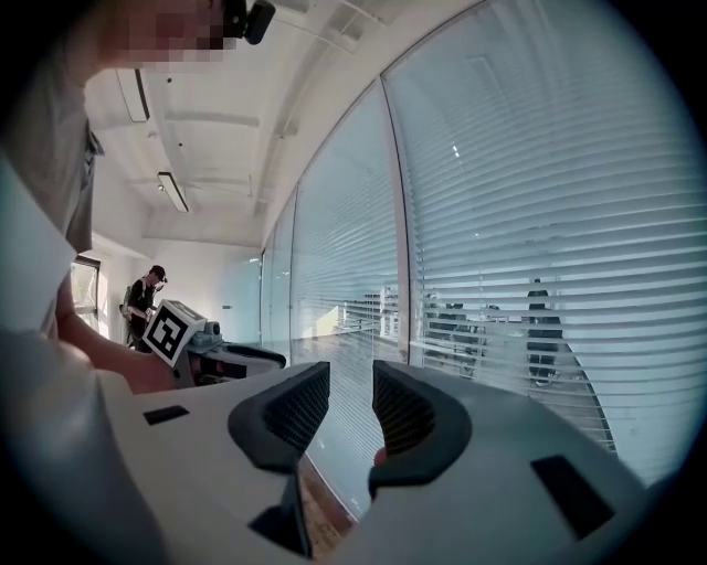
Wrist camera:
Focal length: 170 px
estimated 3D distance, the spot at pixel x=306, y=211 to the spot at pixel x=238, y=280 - 135.5 in.
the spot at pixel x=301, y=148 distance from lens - 58.2 in.
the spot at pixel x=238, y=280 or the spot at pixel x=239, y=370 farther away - The spot at pixel x=238, y=280.
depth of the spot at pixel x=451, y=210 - 13.3 in.
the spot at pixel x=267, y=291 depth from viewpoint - 98.0 in.
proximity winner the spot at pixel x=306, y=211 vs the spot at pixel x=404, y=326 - The spot at pixel x=404, y=326.
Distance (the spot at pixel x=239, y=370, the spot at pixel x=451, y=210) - 19.4 in.
